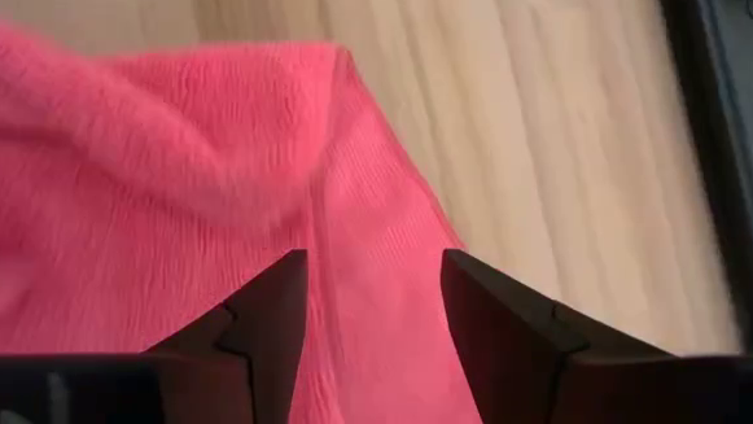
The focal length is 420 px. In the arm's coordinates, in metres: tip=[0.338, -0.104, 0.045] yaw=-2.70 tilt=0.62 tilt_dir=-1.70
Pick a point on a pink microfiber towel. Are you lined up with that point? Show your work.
Pink microfiber towel: pixel (139, 173)
Going straight down, the gripper lands at: (318, 261)
Gap right in the picture: about -0.064 m
Gap up in the picture: about 0.028 m
Picture right, in the arm's axes = (cos(yaw), sin(yaw)) = (cos(-2.70), sin(-2.70)) = (-0.904, -0.427)
Picture up, in the arm's axes = (-sin(yaw), cos(yaw)) = (0.427, -0.904)
Move = gap right * picture right + gap up * picture up = -0.064 * (-0.904, -0.427) + 0.028 * (0.427, -0.904) = (0.070, 0.002) m
Target = tip + move = (0.338, -0.104) + (0.070, 0.002) = (0.408, -0.102) m
Distance to move = sqrt(0.070^2 + 0.002^2) = 0.070 m
Lined up (within 0.02 m)? 0.070 >= 0.02, so no
